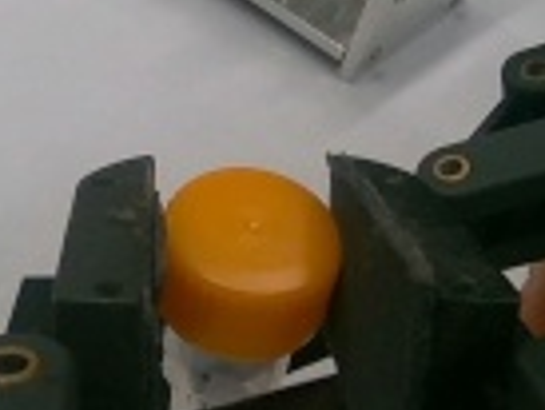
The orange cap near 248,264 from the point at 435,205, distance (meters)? 0.022
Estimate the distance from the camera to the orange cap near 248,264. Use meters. 0.099
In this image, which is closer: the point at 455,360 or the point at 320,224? point at 455,360
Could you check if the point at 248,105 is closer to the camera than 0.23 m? No.
